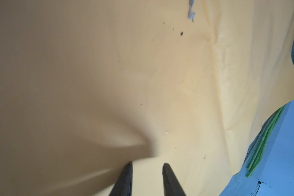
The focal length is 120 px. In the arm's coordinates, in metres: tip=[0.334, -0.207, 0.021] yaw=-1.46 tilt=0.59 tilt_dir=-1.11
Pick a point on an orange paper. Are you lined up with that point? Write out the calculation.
Orange paper: at (83, 73)
Where the gripper would land: (136, 163)
Offset right in the image ≈ -0.032 m
Offset up in the image ≈ 0.072 m
Image right, in the arm's axes = (cos(yaw), sin(yaw)) = (cos(-1.46), sin(-1.46)) = (0.111, -0.994)
Image up, in the arm's axes = (-sin(yaw), cos(yaw)) = (0.994, 0.111)
Move = offset right · image right + offset up · image up = -0.032 · (0.111, -0.994) + 0.072 · (0.994, 0.111) = (0.068, 0.040) m
Goal = tip + move = (0.334, -0.207) + (0.068, 0.040) = (0.402, -0.167) m
Length of the move = √(0.068² + 0.040²) = 0.079 m
Lined up (within 0.02 m)? 0.079 ≥ 0.02, so no
